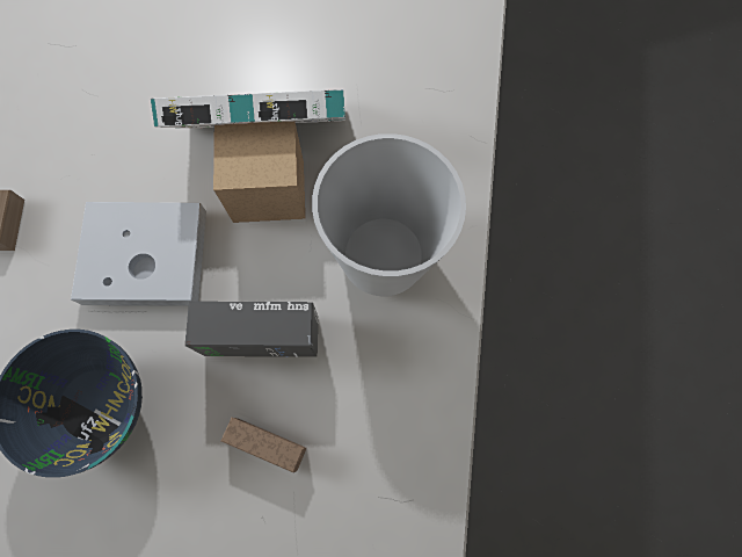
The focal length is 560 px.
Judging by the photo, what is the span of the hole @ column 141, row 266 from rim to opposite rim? 2cm
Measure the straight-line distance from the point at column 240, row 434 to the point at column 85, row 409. 11cm
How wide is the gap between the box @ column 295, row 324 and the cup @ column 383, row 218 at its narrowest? 3cm
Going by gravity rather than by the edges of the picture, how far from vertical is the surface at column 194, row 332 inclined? 90°
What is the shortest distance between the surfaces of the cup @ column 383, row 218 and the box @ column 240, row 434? 11cm
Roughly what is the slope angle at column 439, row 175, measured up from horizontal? 82°
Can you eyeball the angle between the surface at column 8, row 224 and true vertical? 2°
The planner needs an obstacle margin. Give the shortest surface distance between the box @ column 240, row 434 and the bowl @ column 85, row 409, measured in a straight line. 5cm
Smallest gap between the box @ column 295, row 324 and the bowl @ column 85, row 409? 3cm
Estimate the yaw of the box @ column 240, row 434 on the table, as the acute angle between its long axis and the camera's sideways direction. 22°
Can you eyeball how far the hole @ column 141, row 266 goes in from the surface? 1cm
